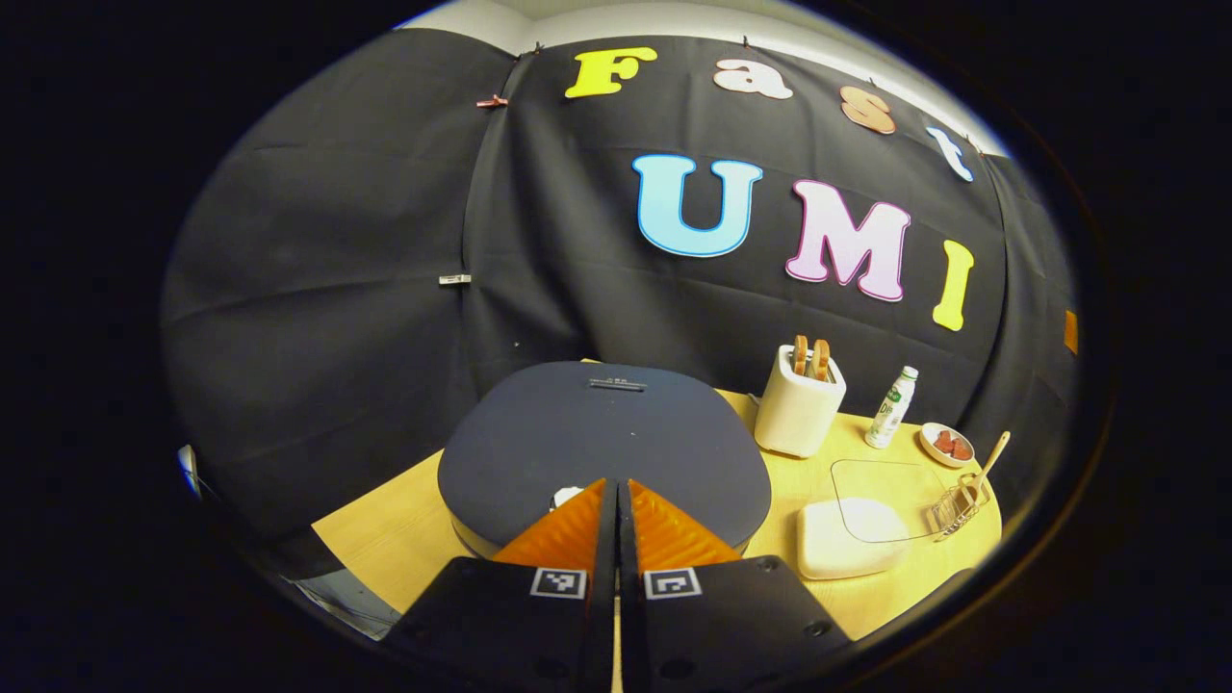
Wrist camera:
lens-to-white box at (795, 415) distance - 437 millimetres.
